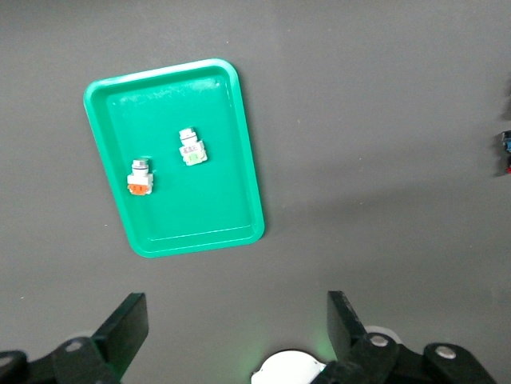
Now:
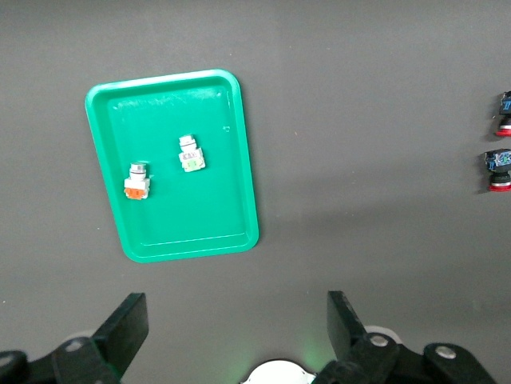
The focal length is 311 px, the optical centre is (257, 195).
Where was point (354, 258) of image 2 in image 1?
[364, 247]
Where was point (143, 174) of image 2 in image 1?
[145, 169]
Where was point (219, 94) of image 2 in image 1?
[217, 85]
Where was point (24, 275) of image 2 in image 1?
[38, 272]
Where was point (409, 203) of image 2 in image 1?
[421, 189]
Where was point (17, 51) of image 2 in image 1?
[14, 51]
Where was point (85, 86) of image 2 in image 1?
[82, 82]
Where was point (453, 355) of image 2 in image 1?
on the gripper
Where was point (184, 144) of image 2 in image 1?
[184, 137]
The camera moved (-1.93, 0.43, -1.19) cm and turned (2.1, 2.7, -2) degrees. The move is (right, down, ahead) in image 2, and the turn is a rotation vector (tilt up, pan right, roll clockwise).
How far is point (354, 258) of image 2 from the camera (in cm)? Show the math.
Same point in image 1: (364, 247)
Lens distortion: small
Without the rotation = (364, 247) rotated by (-2.1, -2.7, 2) degrees = (346, 261)
Shift in x = 346 - 354 = -8 px, too small to triangulate
Estimated depth ~ 63.6 cm
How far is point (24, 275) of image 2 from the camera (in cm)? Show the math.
Same point in image 1: (38, 272)
Lens distortion: small
Without the rotation = (38, 272) rotated by (-2.1, -2.7, 2) degrees = (10, 279)
Shift in x = 10 - 24 = -14 px
Pixels from centre = 10 - 257 = -247 px
Depth = (focal length * move right - pixels from centre * move ahead) / shift = (311 * (-1.93) - (-247) * (-1.19)) / (-14) = (-600.23 - 293.93) / (-14) = -894.16 / (-14) = 63.9 cm
